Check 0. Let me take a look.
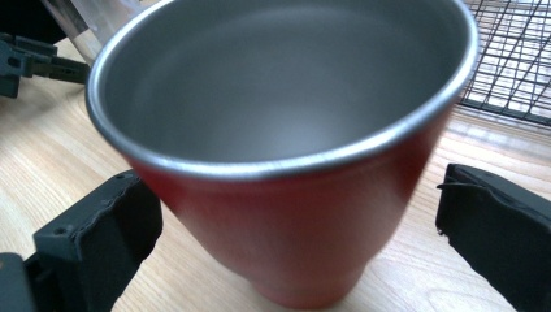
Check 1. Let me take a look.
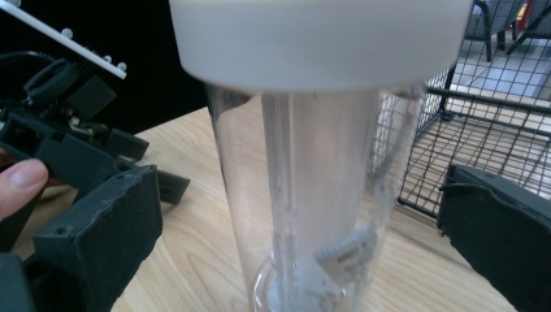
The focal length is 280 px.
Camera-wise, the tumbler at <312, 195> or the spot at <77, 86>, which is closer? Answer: the tumbler at <312, 195>
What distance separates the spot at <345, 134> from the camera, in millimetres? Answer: 69 millimeters
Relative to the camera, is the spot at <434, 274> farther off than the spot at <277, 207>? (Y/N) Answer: Y
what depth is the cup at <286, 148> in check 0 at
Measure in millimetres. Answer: 127 millimeters
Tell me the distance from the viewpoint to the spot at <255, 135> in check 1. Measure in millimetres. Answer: 75 millimeters
